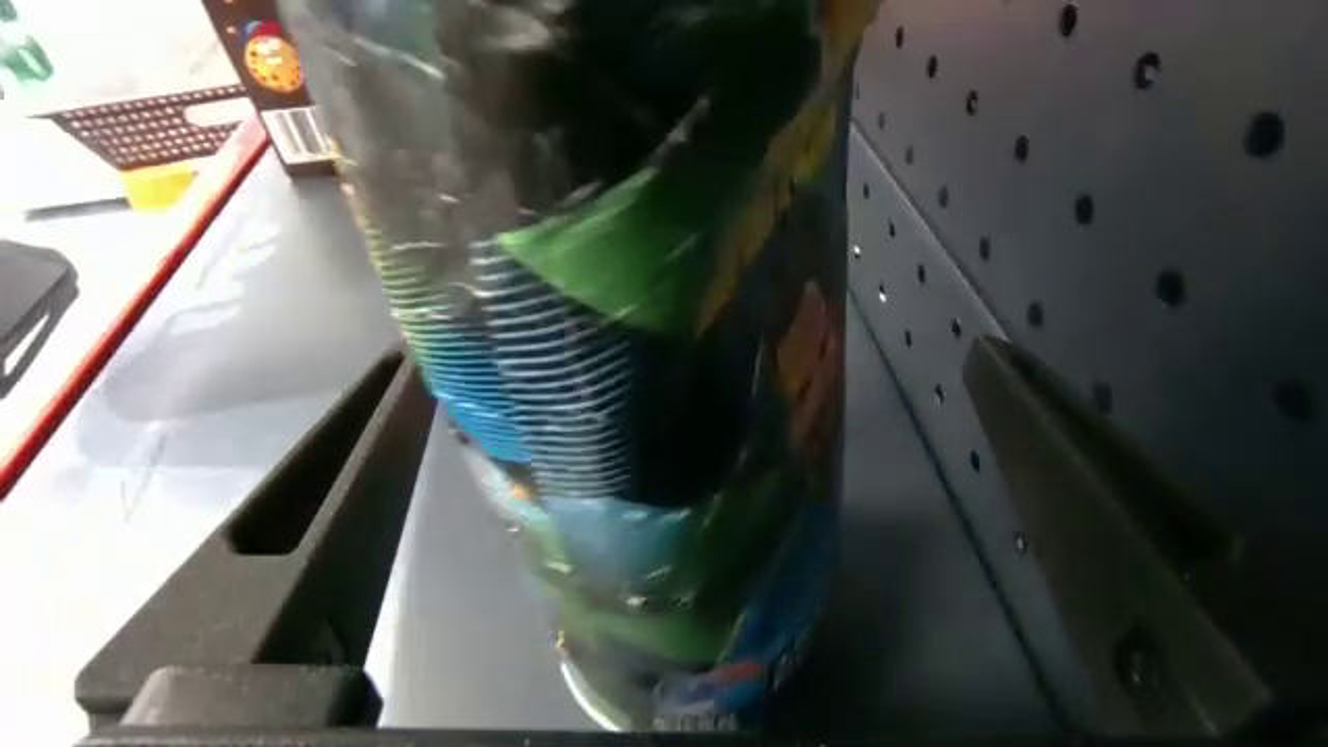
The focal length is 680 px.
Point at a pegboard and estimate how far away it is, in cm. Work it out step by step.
Location: (140, 133)
Opposite edges: (146, 97), (156, 165)
Size in pixels = sqrt((156 - 146)**2 + (165 - 97)**2) = 69 px
True size ~ 6.8 cm
Distance = focal length * true size / size in pixels = 680 * 6.8 / 69 = 67.0 cm
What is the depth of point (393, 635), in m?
0.19
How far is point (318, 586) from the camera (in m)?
0.08
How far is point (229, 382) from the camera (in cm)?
26.1
